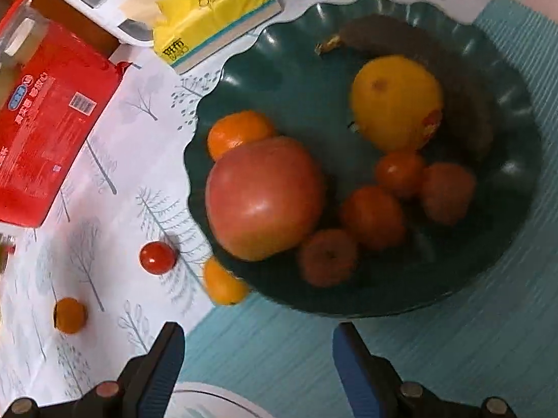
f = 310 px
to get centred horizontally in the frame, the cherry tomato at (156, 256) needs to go right.
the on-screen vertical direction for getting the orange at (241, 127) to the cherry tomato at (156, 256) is down
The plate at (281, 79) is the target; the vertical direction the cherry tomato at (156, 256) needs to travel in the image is up.
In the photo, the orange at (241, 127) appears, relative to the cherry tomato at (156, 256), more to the right.
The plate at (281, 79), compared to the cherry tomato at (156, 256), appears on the right side in the image.
